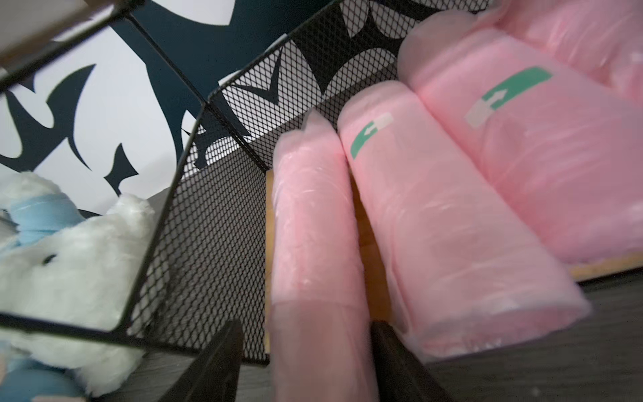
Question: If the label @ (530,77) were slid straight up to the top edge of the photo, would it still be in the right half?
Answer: Yes

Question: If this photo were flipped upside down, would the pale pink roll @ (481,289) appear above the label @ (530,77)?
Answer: Yes

